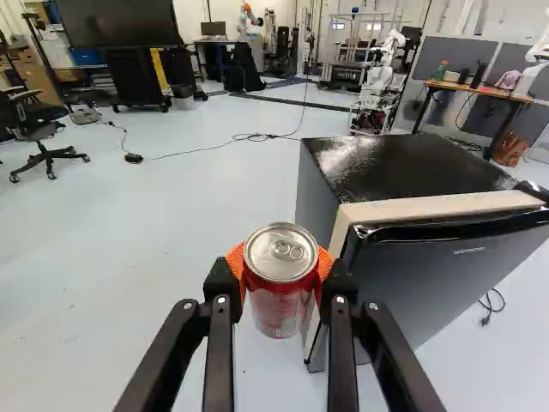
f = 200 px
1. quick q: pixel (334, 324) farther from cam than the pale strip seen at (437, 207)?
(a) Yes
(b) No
(b) No
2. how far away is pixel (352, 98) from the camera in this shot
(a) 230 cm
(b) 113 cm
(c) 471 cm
(c) 471 cm
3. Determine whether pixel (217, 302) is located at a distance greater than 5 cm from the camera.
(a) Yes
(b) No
(a) Yes
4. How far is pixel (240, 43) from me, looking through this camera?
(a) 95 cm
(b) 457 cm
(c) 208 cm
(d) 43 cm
(b) 457 cm
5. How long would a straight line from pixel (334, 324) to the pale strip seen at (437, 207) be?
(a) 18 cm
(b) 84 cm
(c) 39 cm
(c) 39 cm
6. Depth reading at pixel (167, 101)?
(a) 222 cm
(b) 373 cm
(b) 373 cm
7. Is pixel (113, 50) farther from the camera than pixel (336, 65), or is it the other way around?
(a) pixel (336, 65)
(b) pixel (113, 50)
(a) pixel (336, 65)
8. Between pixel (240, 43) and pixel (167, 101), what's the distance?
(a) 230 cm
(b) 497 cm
(a) 230 cm
